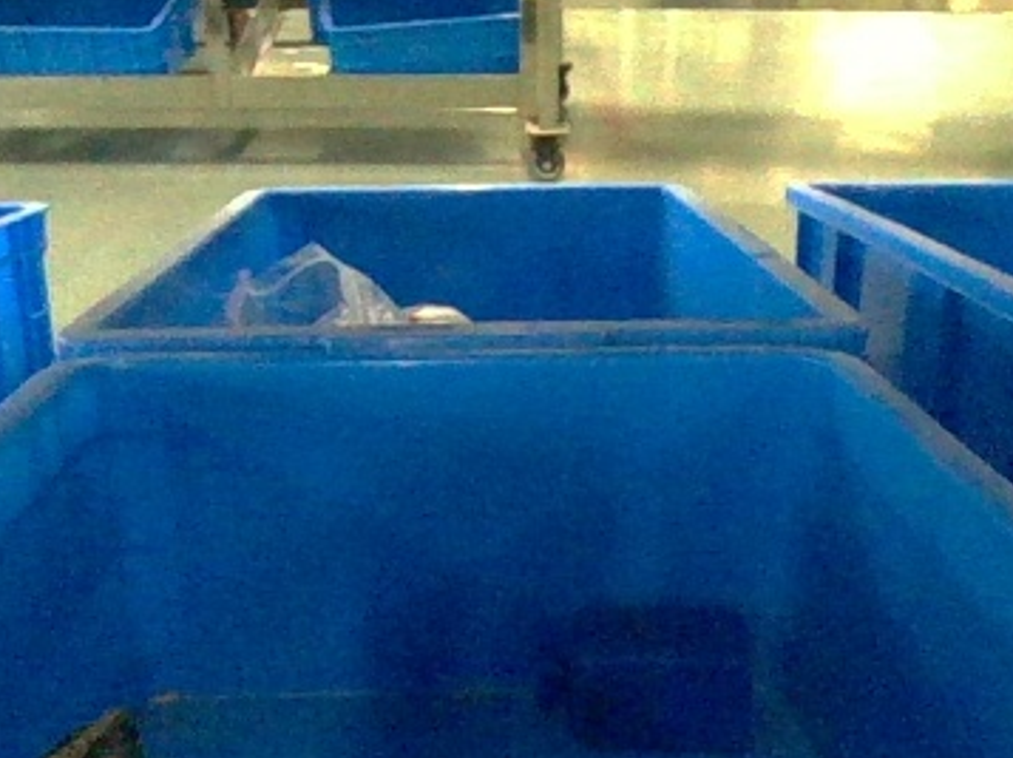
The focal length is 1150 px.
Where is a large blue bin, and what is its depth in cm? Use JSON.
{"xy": [534, 299], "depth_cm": 92.5}
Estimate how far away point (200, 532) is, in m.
0.480
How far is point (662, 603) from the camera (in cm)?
49.4
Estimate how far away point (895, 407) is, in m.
0.391
